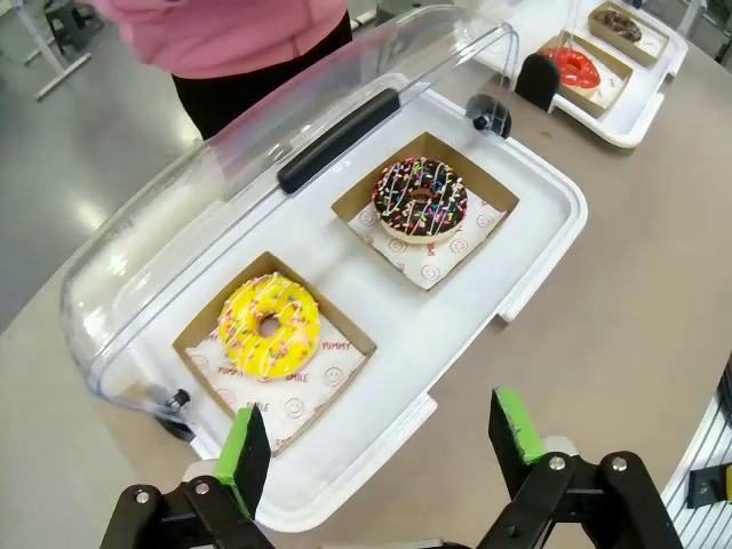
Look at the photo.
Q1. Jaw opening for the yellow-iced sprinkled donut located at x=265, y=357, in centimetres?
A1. About 8.9cm.

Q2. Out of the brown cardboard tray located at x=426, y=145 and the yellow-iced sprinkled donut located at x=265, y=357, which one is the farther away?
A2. The brown cardboard tray is the farther one.

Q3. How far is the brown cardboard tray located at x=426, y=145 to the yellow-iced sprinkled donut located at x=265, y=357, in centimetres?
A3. Straight line: 27.8cm.

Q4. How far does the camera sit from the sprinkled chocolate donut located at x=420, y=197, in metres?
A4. Close to 0.389m.

